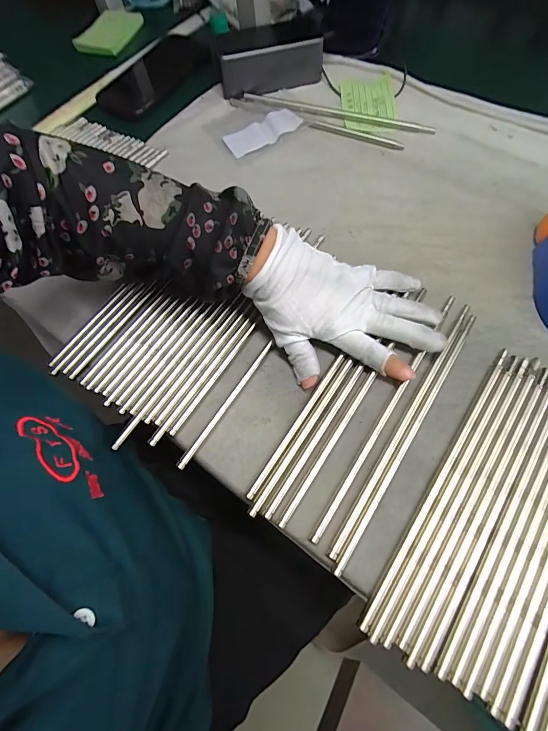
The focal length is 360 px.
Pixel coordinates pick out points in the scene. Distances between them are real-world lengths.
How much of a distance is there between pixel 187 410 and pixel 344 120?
1.314 ft

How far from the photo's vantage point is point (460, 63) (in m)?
0.707

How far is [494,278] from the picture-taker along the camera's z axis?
0.338m

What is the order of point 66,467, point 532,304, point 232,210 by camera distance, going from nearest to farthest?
point 66,467 → point 232,210 → point 532,304

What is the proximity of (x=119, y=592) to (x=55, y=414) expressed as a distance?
125 mm

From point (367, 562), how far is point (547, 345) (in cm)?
23.6

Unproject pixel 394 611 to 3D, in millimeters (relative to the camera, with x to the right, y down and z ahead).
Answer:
(77, 158, 229)

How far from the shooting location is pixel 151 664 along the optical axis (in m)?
0.209

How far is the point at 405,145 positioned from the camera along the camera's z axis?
0.420m

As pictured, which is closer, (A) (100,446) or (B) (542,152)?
(A) (100,446)

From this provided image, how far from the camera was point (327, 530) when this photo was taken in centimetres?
25.1

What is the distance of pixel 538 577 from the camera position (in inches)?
9.11

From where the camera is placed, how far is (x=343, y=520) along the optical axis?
0.833 feet

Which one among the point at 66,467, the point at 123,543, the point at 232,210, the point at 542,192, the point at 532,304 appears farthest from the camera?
the point at 542,192

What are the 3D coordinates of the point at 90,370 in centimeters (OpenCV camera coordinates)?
(-16.1, 0.5, 31.2)

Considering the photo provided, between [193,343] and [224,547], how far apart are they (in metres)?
0.246

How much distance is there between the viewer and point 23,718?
5.51 inches

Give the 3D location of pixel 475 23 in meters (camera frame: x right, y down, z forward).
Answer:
(0.370, -0.628, 0.652)

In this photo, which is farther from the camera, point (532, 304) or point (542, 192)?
point (542, 192)

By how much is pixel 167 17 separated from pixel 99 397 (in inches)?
26.59

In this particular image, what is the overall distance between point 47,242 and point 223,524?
1.098 feet

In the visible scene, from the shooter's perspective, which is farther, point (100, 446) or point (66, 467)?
point (100, 446)

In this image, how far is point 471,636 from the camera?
22.2 centimetres
